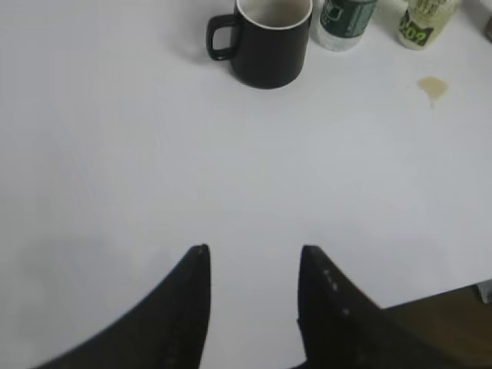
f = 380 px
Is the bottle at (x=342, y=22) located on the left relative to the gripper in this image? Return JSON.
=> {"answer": false}
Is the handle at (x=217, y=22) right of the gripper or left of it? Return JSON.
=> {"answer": "left"}
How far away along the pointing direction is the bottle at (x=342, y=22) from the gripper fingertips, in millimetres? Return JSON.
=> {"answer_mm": 377}
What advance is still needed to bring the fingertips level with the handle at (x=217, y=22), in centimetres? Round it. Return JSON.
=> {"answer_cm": 33}
